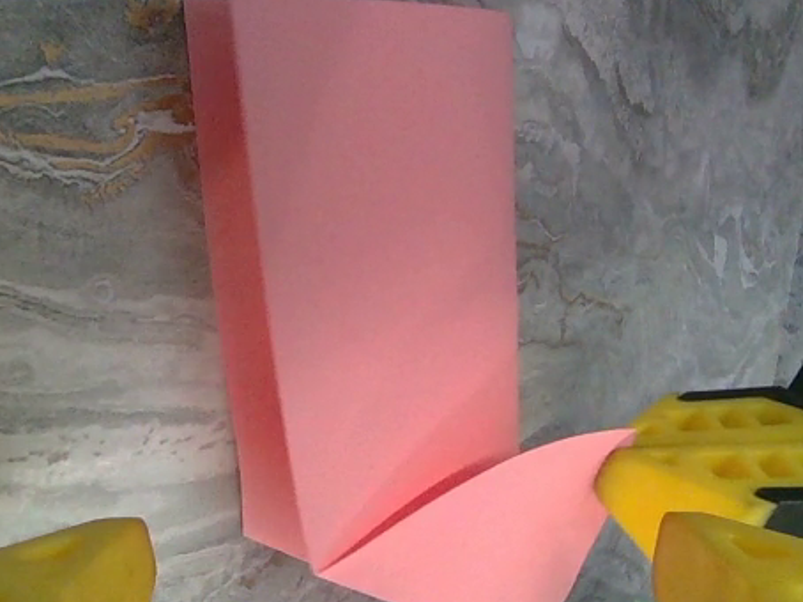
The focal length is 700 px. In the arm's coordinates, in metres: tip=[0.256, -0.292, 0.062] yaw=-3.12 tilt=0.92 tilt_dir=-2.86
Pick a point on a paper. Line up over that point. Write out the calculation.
Paper: at (352, 115)
Where the gripper would land: (184, 451)
Offset right in the picture ≈ 0.035 m
Offset up in the picture ≈ 0.057 m
Picture right, in the arm's axes = (cos(yaw), sin(yaw)) = (cos(-3.12), sin(-3.12)) = (-1.000, -0.022)
Picture up, in the arm's axes = (-sin(yaw), cos(yaw)) = (0.022, -1.000)
Move = offset right · picture right + offset up · picture up = 0.035 · (-1.000, -0.022) + 0.057 · (0.022, -1.000) = (-0.034, -0.058) m
Target = tip + move = (0.256, -0.292) + (-0.034, -0.058) = (0.222, -0.350) m
Distance to move = √((-0.034)² + (-0.058)²) = 0.067 m
Already lined up (within 0.02 m)? 0.067 ≥ 0.02, so no
